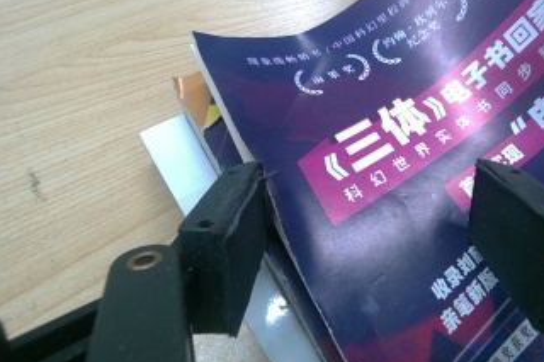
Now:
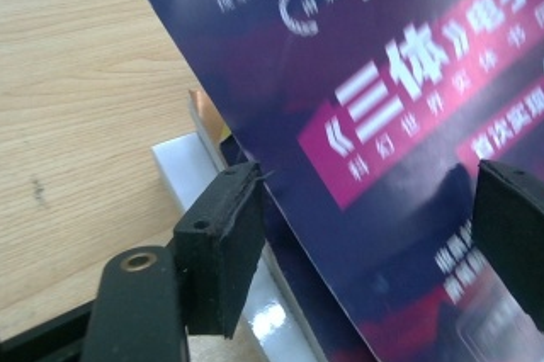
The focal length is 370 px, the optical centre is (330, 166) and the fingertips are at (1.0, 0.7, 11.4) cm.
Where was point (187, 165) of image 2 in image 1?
[176, 149]
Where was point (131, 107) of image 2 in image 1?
[122, 92]
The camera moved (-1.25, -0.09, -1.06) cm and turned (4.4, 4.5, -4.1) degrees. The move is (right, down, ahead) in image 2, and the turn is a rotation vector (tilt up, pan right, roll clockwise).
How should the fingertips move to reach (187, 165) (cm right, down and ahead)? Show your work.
Same point in image 1: (176, 149)
Lens distortion: small
Without the rotation = (176, 149) rotated by (-4.4, -4.5, 4.1) degrees = (142, 165)
Shift in x = 142 − 187 = -45 px
Pixels from centre = 142 − 330 = -188 px
Depth = (focal length × move right − pixels from centre × move ahead) ÷ shift = (370 × (-1.25) − (-188) × (-1.06)) ÷ (-45) = (-462.5 − 199.28) ÷ (-45) = -661.78 ÷ (-45) = 14.7 cm
Right of the camera = (x − centre x) × depth ÷ focal length = (187 − 330) × 14.7 ÷ 370 = -5.7 cm
Down from the camera = (y − centre y) × depth ÷ focal length = (165 − 166) × 14.7 ÷ 370 = 0.0 cm
Offset = (right, down, depth) − fingertips = (-5.7, 0.0, 14.7) − (1.0, 0.7, 11.4) = (-6.7, -0.7, 3.3) cm
Between the fingers? no
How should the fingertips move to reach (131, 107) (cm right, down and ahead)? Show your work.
Same point in image 1: (122, 92)
Lens distortion: small
Without the rotation = (122, 92) rotated by (-4.4, -4.5, 4.1) degrees = (90, 102)
Shift in x = 90 − 131 = -41 px
Pixels from centre = 90 − 330 = -240 px
Depth = (focal length × move right − pixels from centre × move ahead) ÷ shift = (370 × (-1.25) − (-240) × (-1.06)) ÷ (-41) = (-462.5 − 254.4) ÷ (-41) = -716.9 ÷ (-41) = 17.5 cm
Right of the camera = (x − centre x) × depth ÷ focal length = (131 − 330) × 17.5 ÷ 370 = -9.4 cm
Down from the camera = (y − centre y) × depth ÷ focal length = (107 − 166) × 17.5 ÷ 370 = -2.8 cm
Offset = (right, down, depth) − fingertips = (-9.4, -2.8, 17.5) − (1.0, 0.7, 11.4) = (-10.4, -3.5, 6.1) cm
Between the fingers? no
